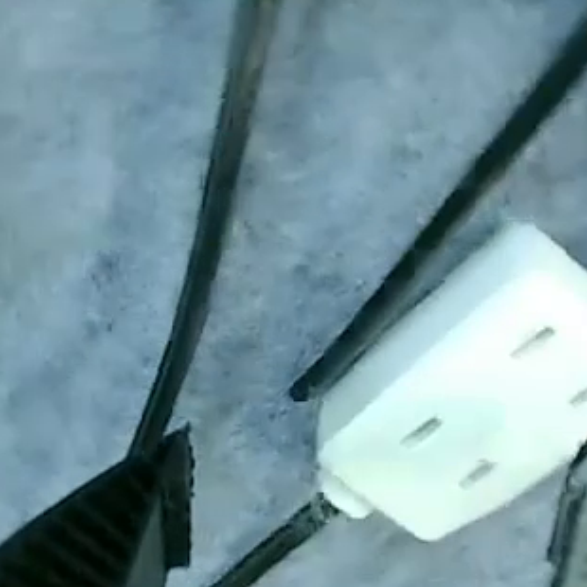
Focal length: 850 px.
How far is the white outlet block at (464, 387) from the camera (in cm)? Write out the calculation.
Real size ≈ 3.7 cm
Opposite edges: (403, 319), (544, 477)
Size in the image = √((544 - 403)² + (477 - 319)²) = 212 px
Depth = focal length × real size / size in the image = 850 × 3.7 / 212 = 14.8 cm
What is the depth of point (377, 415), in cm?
14.1
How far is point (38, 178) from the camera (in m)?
0.13
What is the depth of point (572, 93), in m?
0.13
